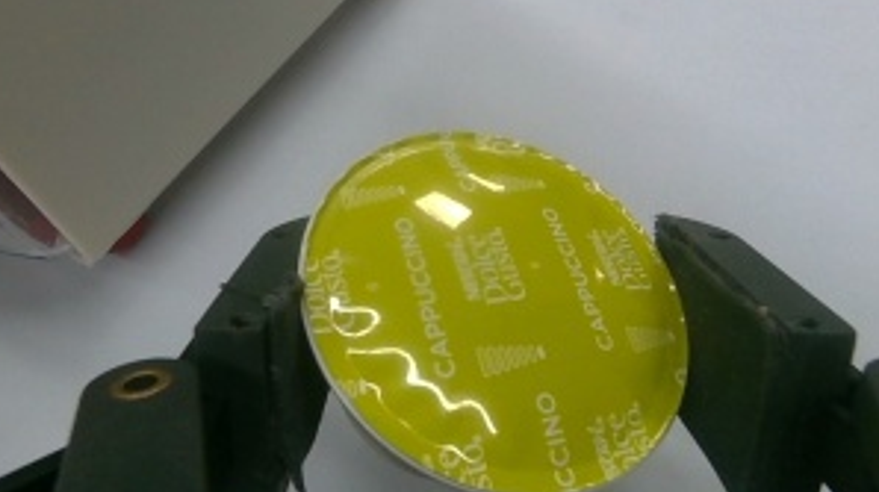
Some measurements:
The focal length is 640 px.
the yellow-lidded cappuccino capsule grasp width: 56 mm
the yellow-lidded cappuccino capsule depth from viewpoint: 87 mm
